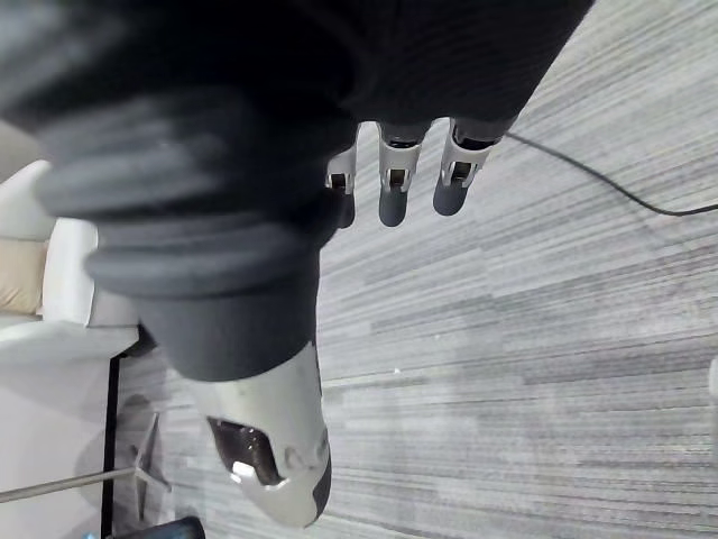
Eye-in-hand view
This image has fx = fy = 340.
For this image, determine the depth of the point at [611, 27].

Approximately 52.2 cm.

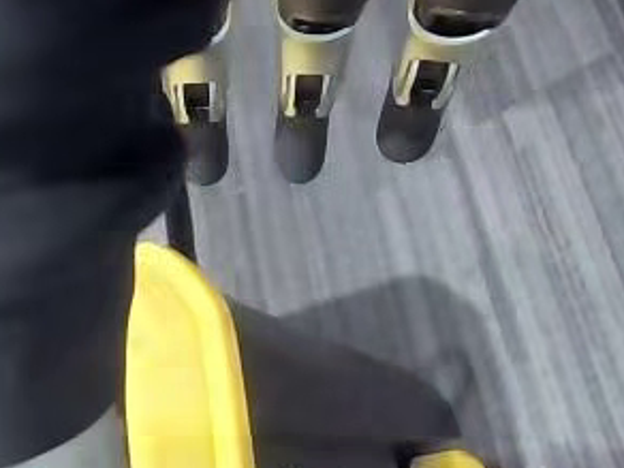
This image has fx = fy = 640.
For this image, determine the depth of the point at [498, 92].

Approximately 72.9 cm.

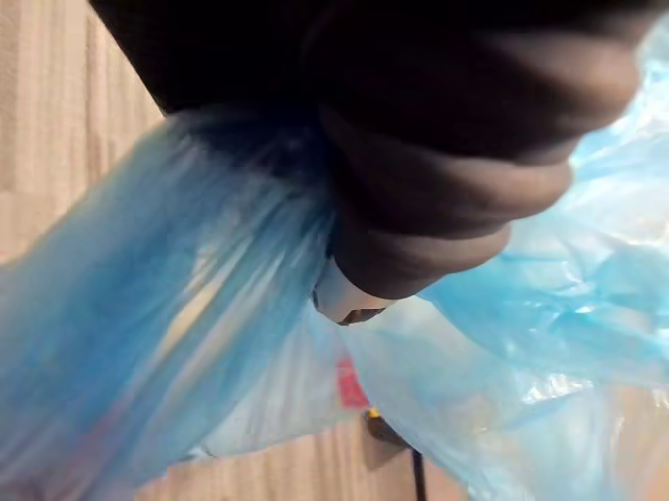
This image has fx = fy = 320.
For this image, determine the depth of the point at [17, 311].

Approximately 10.0 cm.

